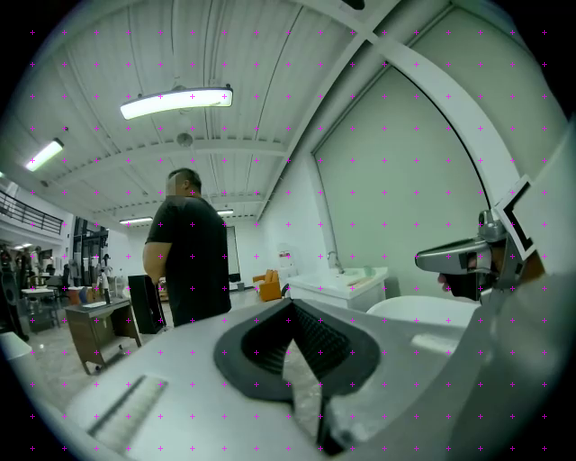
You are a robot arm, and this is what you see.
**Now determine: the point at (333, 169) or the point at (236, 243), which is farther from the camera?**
Of the two, the point at (333, 169) and the point at (236, 243), the farther is the point at (236, 243).

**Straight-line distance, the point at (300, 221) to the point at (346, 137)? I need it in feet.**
The point at (300, 221) and the point at (346, 137) are 4.4 ft apart.

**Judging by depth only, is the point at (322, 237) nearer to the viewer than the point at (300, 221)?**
yes

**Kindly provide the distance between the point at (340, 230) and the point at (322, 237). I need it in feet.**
The point at (340, 230) and the point at (322, 237) are 0.8 ft apart.

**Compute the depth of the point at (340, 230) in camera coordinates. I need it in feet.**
Relative to the camera, the point at (340, 230) sits at a depth of 5.1 ft.

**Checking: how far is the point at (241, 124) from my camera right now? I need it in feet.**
Seen from the camera, the point at (241, 124) lies at a depth of 4.8 ft.

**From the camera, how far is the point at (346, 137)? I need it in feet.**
The point at (346, 137) sits 4.1 ft from the camera.

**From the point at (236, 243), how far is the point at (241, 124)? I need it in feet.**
The 3D distance between the point at (236, 243) and the point at (241, 124) comes to 12.0 ft.

